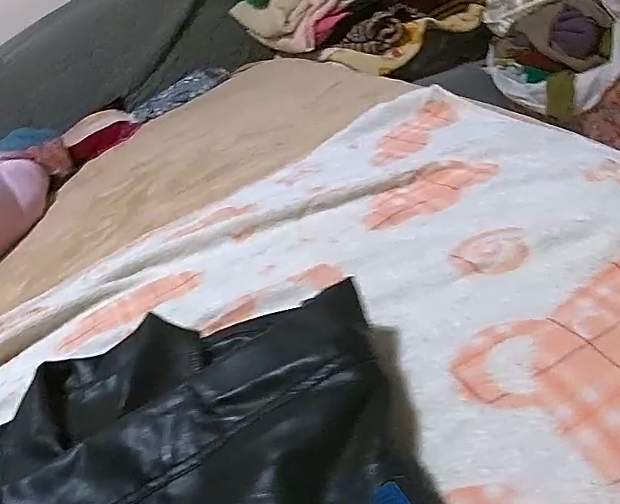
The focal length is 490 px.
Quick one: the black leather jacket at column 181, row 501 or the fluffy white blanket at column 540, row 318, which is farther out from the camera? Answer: That's the fluffy white blanket.
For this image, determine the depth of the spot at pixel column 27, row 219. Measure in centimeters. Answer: Approximately 110.1 centimeters.
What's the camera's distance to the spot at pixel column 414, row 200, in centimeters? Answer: 47.1 centimeters.
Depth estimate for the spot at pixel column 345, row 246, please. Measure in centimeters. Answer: The depth is 44.6 centimeters.
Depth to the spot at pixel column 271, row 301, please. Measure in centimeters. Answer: 40.4 centimeters or so.
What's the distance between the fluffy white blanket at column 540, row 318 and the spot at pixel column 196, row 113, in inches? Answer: Straight line: 50.2 inches.
